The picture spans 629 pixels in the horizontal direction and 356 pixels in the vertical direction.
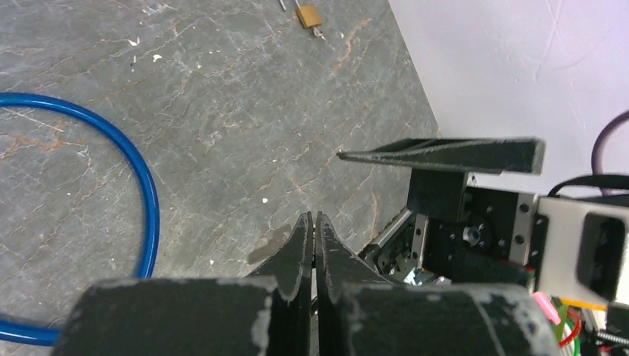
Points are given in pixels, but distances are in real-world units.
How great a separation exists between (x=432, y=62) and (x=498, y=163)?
0.575 m

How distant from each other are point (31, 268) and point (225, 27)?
0.326 m

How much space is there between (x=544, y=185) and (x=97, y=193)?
78.3 cm

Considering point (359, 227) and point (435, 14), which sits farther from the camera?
point (435, 14)

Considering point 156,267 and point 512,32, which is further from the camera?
point 512,32

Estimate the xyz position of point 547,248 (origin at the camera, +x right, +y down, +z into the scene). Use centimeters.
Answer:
(13.8, 4.2, 19.4)

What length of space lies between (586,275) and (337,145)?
36.3 centimetres

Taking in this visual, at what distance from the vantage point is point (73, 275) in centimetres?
27.8

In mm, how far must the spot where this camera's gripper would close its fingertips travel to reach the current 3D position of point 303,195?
299

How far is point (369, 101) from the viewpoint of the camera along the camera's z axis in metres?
0.566

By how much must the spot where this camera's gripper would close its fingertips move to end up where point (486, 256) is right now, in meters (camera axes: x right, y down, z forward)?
(0.115, 0.034, 0.066)

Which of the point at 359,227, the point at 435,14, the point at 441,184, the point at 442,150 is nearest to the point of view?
the point at 442,150

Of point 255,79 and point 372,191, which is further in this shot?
point 372,191

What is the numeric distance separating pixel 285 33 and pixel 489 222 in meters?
0.384

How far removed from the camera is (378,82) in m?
0.593

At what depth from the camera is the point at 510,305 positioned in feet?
0.105

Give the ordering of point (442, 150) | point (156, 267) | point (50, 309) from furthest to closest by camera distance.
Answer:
point (156, 267)
point (50, 309)
point (442, 150)

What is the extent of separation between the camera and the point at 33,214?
0.875 ft

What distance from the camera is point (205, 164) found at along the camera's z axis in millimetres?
366

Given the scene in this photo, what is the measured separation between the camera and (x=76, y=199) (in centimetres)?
28.7

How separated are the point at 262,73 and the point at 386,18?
342 millimetres

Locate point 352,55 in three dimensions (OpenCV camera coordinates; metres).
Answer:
(0.057, -0.216, 0.557)

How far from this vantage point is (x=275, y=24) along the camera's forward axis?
1.506ft

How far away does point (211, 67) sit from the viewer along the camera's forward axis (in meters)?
0.387

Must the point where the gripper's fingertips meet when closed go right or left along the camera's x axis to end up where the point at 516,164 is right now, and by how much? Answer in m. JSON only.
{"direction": "right", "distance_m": 0.117}

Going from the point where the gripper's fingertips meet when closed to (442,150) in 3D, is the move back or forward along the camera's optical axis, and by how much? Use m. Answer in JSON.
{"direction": "forward", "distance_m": 0.059}

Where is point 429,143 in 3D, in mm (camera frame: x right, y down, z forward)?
(82, -27, 242)
